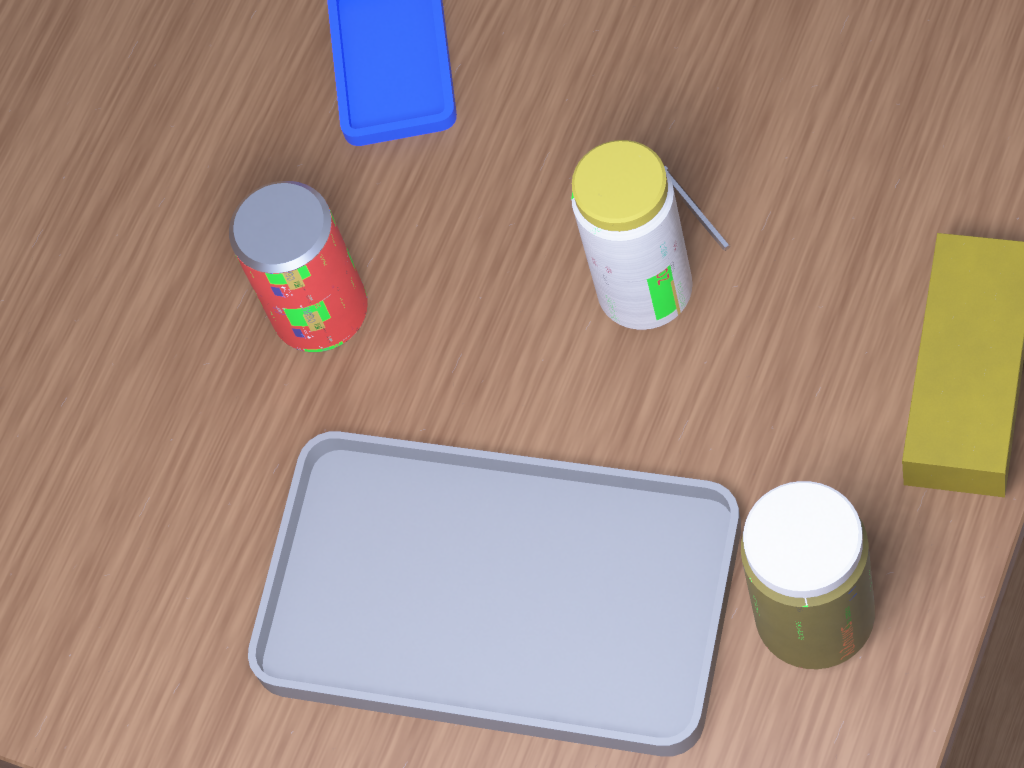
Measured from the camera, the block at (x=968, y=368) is 1.70m away.
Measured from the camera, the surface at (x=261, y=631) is 1.72m away.
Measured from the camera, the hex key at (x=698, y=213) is 1.81m away.
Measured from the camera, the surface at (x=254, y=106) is 1.91m away.
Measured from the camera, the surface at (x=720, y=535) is 1.71m away.
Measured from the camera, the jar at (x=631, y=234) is 1.67m away.
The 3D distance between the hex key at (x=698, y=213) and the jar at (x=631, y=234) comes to 0.15m.
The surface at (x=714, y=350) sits 1.77m from the camera.
